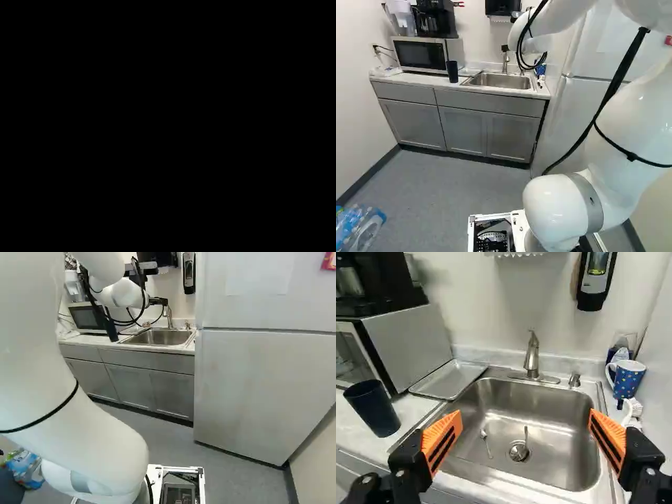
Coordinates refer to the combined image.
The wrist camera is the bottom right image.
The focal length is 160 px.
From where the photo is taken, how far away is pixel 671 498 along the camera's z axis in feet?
0.286

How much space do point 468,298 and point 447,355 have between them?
314 millimetres

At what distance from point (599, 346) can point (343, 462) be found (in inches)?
42.96

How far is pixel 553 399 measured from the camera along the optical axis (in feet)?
2.252

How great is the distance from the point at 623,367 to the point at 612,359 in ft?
0.259

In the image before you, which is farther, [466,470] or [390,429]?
[390,429]

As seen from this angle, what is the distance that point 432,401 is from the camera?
0.676m

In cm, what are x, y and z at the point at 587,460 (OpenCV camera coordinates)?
(25.8, 25.7, 46.8)

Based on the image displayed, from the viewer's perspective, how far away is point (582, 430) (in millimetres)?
632

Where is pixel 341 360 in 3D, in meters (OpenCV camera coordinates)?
(-0.593, -0.065, 0.657)

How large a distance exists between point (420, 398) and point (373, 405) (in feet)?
0.710

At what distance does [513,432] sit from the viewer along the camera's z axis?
2.432 feet

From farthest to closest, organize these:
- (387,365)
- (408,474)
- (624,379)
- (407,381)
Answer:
(407,381), (387,365), (624,379), (408,474)

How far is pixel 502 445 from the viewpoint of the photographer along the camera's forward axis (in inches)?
27.45

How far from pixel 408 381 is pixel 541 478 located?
25.42 inches

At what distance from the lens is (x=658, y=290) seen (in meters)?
0.479

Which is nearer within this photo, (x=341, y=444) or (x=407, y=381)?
(x=341, y=444)

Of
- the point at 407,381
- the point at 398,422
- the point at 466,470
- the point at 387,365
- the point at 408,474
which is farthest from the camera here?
the point at 407,381

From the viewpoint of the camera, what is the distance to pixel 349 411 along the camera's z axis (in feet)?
2.195

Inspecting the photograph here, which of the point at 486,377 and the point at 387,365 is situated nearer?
the point at 387,365

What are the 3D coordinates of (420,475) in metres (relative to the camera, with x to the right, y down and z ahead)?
(-0.058, 0.068, 0.120)

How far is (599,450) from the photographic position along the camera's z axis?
416mm

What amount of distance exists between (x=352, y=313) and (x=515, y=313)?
22.46 inches
